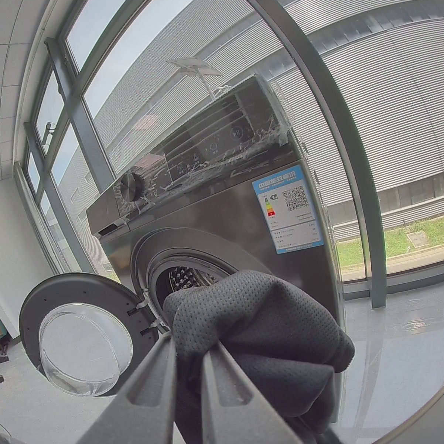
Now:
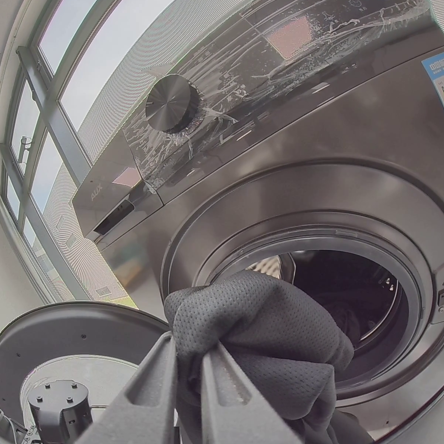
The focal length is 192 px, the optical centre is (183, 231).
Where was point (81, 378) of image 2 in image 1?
[79, 316]
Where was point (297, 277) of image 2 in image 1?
hidden
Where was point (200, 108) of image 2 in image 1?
[142, 193]
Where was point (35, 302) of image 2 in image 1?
[45, 268]
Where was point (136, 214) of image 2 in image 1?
[117, 231]
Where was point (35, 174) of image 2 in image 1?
[56, 156]
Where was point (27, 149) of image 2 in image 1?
[51, 133]
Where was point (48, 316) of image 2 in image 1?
[66, 278]
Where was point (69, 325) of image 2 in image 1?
[77, 285]
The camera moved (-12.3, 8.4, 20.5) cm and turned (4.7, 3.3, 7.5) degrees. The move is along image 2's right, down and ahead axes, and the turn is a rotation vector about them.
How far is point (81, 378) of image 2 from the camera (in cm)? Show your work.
Match in image 1: (79, 316)
Lens distortion: too large to triangulate
Depth by eye ≈ 23.0 cm
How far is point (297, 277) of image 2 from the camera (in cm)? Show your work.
Match in image 1: hidden, so can't triangulate
Depth by eye ≈ 46.2 cm
